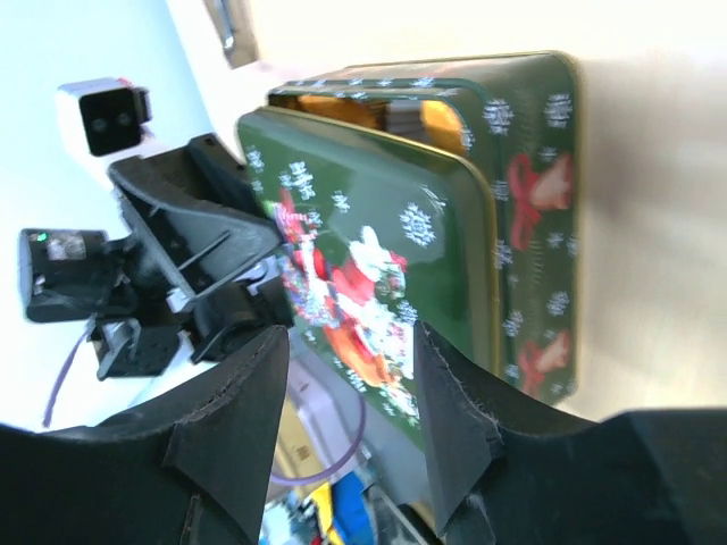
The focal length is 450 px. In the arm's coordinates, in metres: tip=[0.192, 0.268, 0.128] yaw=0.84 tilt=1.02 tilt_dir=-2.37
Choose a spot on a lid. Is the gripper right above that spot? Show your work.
Lid: pixel (364, 261)
Going straight down, the gripper lands at: (428, 293)
Offset right in the picture ~ -0.037 m
Offset up in the picture ~ -0.013 m (measured parallel to the ground, though from here the point appears above the landing spot)
Picture right, in the arm's axes = (cos(yaw), sin(yaw)) = (cos(0.84), sin(0.84)) = (0.667, 0.745)
Picture up, in the arm's axes = (-sin(yaw), cos(yaw)) = (-0.745, 0.667)
Move = offset right * picture right + offset up * picture up = -0.037 * (0.667, 0.745) + (-0.013) * (-0.745, 0.667) = (-0.015, -0.036) m
Target = tip + move = (0.192, 0.268) + (-0.015, -0.036) = (0.177, 0.232) m
Distance to move = sqrt((-0.015)**2 + (-0.036)**2) = 0.039 m
Lined up (within 0.02 m)? 0.039 >= 0.02, so no
